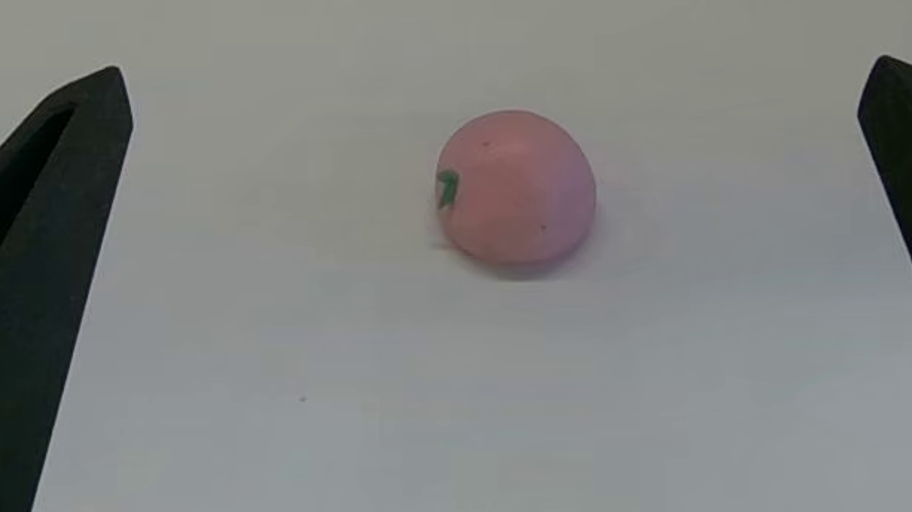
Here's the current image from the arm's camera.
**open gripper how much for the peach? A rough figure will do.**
7 cm

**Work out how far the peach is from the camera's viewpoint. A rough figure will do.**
39 cm

